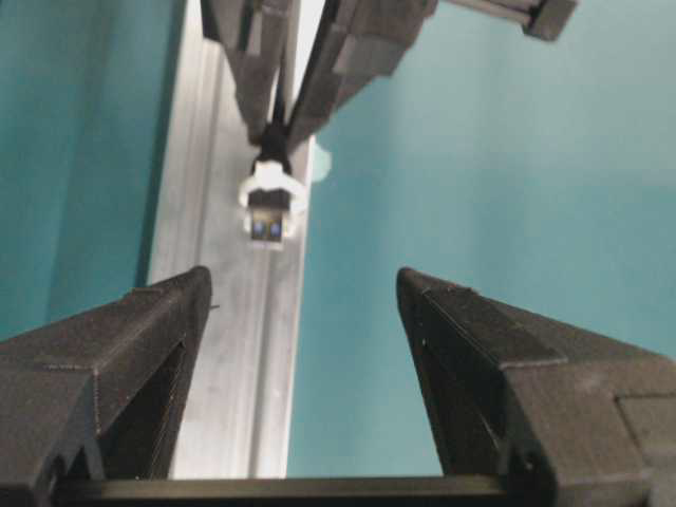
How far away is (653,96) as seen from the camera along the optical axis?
0.333m

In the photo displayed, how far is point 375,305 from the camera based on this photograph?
29.0cm

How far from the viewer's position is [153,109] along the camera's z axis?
0.295 meters

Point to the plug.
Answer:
[266,224]

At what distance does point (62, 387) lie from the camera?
80 millimetres

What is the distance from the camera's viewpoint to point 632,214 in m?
0.317

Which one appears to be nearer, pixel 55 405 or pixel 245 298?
pixel 55 405

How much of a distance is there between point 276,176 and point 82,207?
10.0 centimetres

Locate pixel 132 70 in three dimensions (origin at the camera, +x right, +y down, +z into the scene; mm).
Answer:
(-86, -80, 299)

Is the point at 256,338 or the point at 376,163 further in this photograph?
the point at 376,163

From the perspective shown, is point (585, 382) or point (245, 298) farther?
point (245, 298)

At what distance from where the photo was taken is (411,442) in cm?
27.9

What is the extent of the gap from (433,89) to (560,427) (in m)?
0.264

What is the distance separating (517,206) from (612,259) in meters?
0.050

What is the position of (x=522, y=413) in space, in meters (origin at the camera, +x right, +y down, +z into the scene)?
(0.023, 0.019, 0.077)

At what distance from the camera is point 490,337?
96 millimetres

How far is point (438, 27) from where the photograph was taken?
32.7 cm

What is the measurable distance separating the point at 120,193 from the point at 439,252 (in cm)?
14.1
